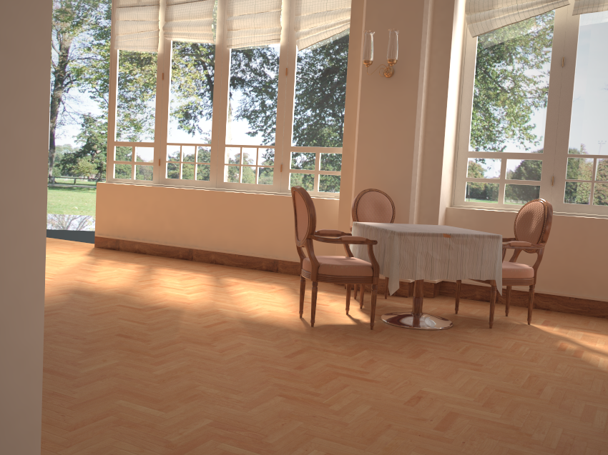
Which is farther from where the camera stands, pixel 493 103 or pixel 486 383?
pixel 493 103

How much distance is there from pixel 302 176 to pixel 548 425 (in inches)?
167

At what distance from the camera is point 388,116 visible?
5.54 m

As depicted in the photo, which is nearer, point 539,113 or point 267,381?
point 267,381

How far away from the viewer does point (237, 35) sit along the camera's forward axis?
6.80 metres

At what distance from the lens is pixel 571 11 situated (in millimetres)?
5267

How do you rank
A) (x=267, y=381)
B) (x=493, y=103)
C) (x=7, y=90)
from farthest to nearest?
(x=493, y=103) → (x=267, y=381) → (x=7, y=90)

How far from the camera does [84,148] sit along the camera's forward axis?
1322 centimetres

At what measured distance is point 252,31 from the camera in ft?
22.0

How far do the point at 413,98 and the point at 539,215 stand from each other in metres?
1.50

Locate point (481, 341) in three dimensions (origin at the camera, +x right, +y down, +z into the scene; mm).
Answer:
(1136, 735, 4070)

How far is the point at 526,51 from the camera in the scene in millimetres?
5457

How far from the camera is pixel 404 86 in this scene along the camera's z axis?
17.9ft

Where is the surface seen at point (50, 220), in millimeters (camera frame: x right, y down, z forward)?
(-5281, -149, 13201)

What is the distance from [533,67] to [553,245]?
60.3 inches

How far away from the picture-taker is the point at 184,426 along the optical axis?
7.98 feet

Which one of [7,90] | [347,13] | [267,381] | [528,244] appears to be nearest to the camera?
[7,90]

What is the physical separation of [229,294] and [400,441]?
9.75ft

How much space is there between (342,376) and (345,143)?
3134 mm

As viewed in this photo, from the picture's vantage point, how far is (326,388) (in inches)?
117

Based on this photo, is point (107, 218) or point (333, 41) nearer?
point (333, 41)

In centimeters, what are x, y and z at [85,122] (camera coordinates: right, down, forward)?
(-454, -219, 1319)

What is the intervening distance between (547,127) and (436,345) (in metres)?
2.49
